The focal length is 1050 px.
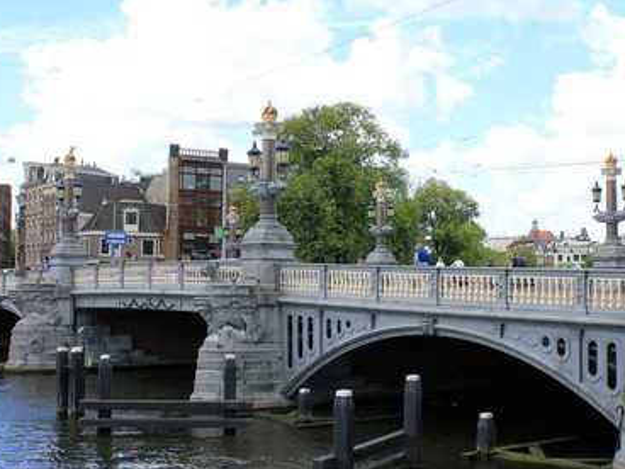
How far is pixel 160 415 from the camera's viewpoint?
29976mm

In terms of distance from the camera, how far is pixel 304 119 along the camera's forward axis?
2586 inches

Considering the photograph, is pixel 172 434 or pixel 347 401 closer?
pixel 347 401

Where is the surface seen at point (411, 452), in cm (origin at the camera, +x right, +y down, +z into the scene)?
(204, 448, 2168)

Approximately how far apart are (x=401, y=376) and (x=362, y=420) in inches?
174

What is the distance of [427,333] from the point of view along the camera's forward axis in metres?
23.4

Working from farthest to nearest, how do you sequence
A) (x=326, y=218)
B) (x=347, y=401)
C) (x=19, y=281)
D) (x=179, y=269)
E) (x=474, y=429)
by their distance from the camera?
(x=326, y=218) → (x=19, y=281) → (x=179, y=269) → (x=474, y=429) → (x=347, y=401)

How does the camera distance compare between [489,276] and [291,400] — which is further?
[291,400]

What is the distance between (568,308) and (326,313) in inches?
356

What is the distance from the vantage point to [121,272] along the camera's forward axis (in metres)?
38.9

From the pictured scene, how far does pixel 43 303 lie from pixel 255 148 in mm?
16029

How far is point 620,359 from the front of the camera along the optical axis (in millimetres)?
18617

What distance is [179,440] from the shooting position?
26.1m

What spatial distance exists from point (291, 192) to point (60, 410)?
105 ft

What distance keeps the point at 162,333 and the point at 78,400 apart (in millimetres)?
17346

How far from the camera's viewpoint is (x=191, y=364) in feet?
155

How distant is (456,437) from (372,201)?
38.2 meters

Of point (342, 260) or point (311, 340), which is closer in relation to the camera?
point (311, 340)

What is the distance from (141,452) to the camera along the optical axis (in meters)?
24.6

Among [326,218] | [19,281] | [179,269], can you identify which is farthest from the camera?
[326,218]

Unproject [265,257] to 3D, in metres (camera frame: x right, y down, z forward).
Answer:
(-1.32, 0.65, 29.95)

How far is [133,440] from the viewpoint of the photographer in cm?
2623

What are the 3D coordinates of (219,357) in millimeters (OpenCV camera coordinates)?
(-2562, 3412, 29403)
